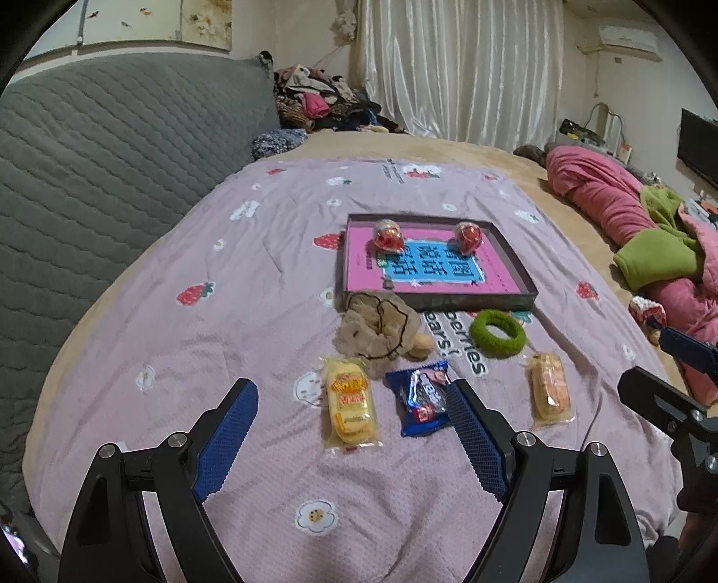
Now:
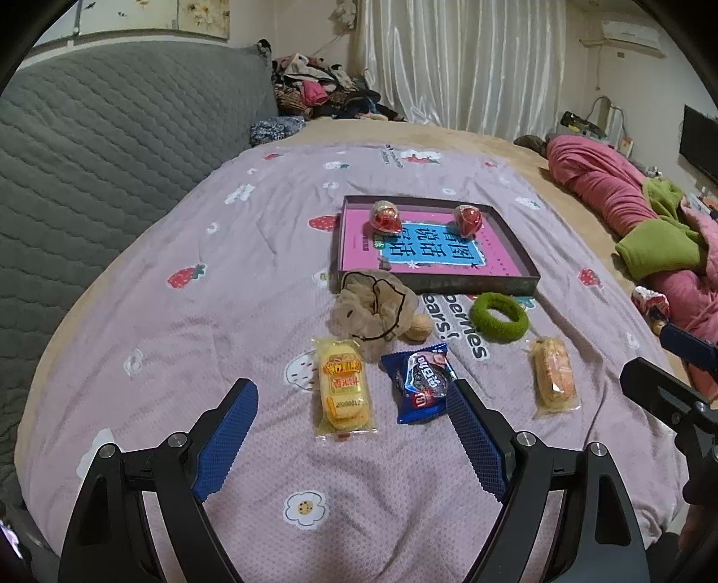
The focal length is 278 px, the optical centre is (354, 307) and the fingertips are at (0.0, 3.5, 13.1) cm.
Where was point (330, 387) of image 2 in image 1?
[338, 403]
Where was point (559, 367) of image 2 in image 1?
[554, 381]
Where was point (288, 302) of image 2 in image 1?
[296, 321]
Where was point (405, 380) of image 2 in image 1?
[408, 396]
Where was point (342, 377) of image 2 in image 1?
[349, 394]
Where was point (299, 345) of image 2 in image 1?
[308, 363]
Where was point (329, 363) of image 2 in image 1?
[336, 381]
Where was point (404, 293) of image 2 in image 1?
[407, 313]
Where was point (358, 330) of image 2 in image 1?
[364, 349]
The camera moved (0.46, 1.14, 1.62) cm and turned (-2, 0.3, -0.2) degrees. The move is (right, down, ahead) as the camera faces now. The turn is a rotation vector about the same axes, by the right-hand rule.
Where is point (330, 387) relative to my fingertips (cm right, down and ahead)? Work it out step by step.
Same point in image 1: (338, 403)
Lens distortion: small
Without the rotation = (338, 403) rotated by (2, -0.3, 0.2) degrees = (336, 392)
Shift in x = 336 − 330 = 6 px, too small to triangulate
Depth ≈ 23.9 cm
Right of the camera ≈ -2.2 cm
Down from the camera ≈ 7.1 cm
From the fingertips = (right, down, depth) − fingertips = (-2.2, 7.1, 23.9) − (0.0, 3.5, 13.1) = (-2.2, 3.6, 10.8) cm
Is that point where the fingertips would close? no
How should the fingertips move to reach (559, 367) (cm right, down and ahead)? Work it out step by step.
Same point in image 1: (554, 381)
Lens distortion: too large to triangulate
Depth ≈ 23.7 cm
Right of the camera ≈ 22.3 cm
Down from the camera ≈ 6.5 cm
From the fingertips = (right, down, depth) − fingertips = (22.3, 6.5, 23.7) − (0.0, 3.5, 13.1) = (22.3, 3.0, 10.6) cm
Is that point where the fingertips would close? no
